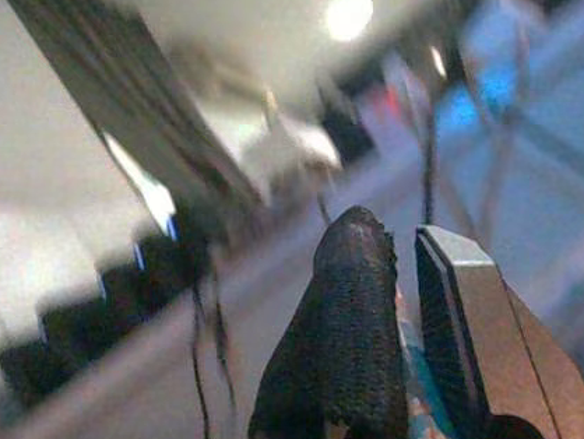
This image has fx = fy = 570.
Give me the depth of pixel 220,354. 24.2 inches
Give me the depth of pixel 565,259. 20.4 inches
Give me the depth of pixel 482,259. 3.2 inches
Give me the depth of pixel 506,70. 19.6 inches
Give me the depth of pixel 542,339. 2.7 inches
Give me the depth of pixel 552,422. 2.4 inches
